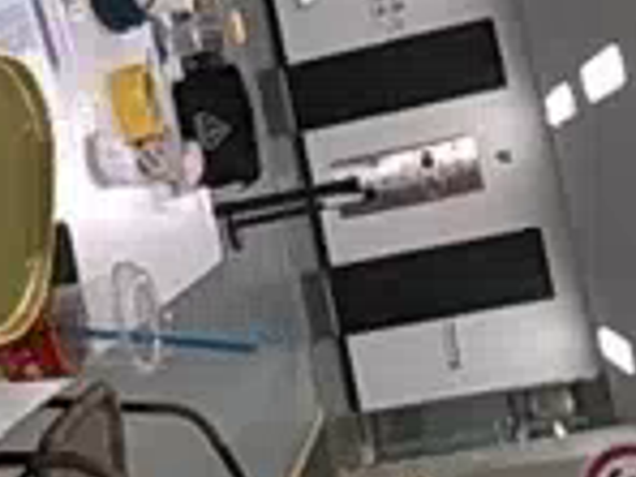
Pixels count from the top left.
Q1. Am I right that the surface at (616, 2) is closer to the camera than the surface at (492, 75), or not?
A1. Yes

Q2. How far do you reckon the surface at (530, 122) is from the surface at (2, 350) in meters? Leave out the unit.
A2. 8.2

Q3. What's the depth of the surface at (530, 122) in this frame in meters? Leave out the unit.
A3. 8.6

